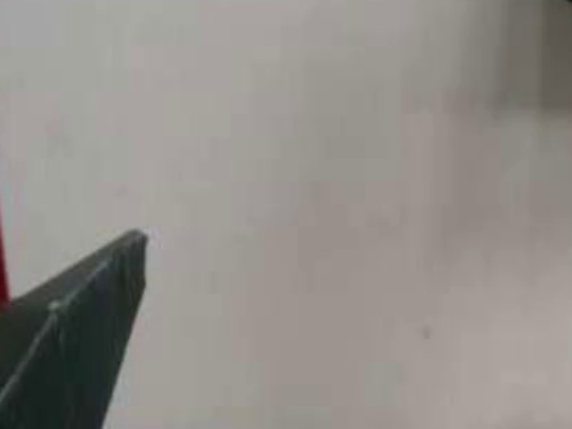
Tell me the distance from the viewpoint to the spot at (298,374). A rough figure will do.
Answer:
25 in
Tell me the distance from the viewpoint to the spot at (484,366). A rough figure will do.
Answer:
23 in
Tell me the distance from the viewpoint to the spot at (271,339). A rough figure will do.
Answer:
24 in
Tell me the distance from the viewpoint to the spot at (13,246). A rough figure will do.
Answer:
25 in
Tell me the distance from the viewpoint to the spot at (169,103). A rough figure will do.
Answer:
22 in
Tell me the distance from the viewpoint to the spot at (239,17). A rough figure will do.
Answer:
21 in
